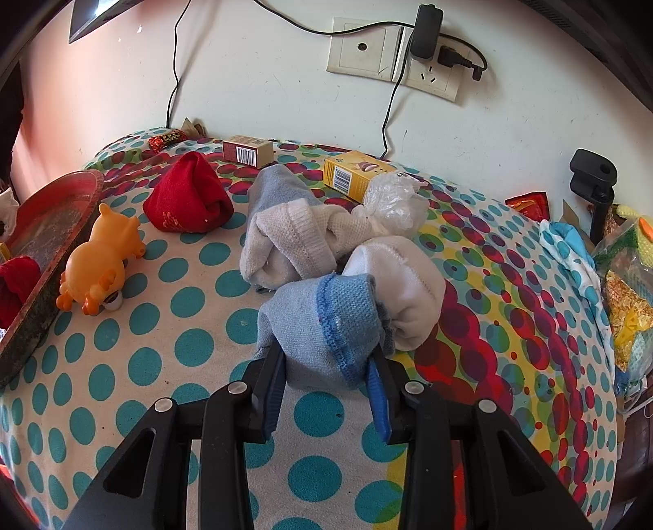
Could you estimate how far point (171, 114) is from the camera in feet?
1.046

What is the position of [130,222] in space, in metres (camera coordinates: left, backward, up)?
(0.141, -0.139, 0.040)

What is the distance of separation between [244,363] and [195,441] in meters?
0.052

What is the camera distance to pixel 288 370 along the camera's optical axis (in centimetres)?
10.1

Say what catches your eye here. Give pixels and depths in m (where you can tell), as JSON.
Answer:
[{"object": "red tray", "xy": [53, 204]}, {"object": "crumpled clear plastic bag", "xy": [394, 202]}, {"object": "dotted cloth", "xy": [163, 367], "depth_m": 0.114}, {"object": "cone", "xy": [188, 200], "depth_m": 0.150}, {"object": "barcode", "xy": [247, 152], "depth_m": 0.253}, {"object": "orange toy animal", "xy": [102, 261]}]

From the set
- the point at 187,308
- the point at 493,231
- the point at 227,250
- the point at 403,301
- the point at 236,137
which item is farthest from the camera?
the point at 236,137

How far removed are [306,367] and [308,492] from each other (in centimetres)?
6.4

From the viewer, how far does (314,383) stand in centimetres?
10.2

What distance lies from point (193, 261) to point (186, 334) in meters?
0.060

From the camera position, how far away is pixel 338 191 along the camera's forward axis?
0.246m

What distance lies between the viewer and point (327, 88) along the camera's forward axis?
0.864 feet

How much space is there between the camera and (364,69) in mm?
228

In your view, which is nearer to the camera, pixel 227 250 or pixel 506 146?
pixel 227 250

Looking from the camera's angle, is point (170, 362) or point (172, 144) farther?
point (172, 144)

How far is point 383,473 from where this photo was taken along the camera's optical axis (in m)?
0.092

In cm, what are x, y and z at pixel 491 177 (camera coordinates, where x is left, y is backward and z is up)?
(-24.4, -28.8, 14.6)

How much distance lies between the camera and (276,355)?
0.096m

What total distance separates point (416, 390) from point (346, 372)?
0.099ft
